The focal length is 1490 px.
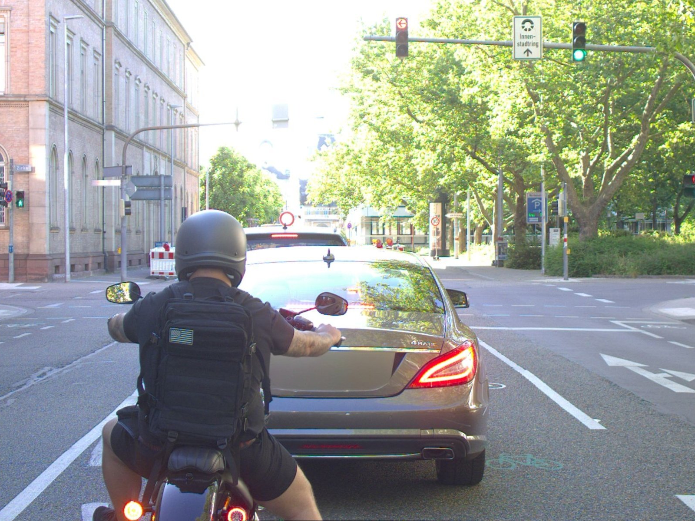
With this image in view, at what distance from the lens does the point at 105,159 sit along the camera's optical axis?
190 ft

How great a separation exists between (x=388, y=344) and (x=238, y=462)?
3024 mm

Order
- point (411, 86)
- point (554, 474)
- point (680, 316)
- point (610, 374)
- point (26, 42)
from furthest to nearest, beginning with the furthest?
1. point (411, 86)
2. point (26, 42)
3. point (680, 316)
4. point (610, 374)
5. point (554, 474)

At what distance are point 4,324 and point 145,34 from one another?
42278 mm

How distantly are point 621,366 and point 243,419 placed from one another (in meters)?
13.4

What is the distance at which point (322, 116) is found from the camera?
51757mm

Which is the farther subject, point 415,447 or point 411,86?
point 411,86

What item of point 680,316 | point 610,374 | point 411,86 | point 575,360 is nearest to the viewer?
point 610,374

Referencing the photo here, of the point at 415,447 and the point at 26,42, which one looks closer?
the point at 415,447

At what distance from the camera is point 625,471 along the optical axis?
978cm

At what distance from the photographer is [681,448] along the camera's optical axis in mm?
10825

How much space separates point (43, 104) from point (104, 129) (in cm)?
921

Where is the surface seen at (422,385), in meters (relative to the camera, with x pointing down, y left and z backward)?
(0.64, -0.39, -7.63)

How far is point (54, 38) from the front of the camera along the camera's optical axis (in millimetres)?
48133

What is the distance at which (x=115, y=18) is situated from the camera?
5929cm

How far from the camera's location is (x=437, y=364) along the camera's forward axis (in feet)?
26.3

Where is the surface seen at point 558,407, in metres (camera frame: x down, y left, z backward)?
(1.30, -1.89, -13.30)

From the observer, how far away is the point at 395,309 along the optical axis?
28.1ft

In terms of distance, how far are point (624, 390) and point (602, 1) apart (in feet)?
129

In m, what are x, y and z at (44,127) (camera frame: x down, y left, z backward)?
(-4.27, 9.83, -48.18)

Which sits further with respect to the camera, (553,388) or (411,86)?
(411,86)

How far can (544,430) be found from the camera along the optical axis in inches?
459

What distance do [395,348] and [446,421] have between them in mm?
470
